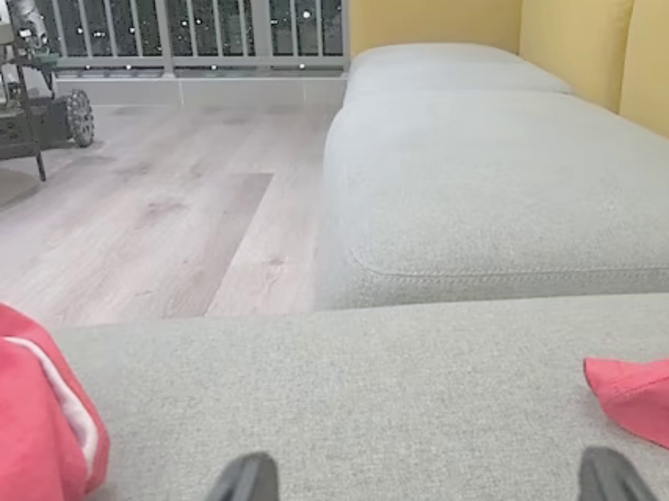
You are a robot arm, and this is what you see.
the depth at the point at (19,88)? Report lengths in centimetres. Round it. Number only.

305

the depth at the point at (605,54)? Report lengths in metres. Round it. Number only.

1.87

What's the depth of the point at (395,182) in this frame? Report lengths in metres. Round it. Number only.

0.95

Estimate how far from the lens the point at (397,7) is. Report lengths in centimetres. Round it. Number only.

305

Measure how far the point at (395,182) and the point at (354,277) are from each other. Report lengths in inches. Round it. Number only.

9

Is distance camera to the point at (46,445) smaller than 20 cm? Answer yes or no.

no

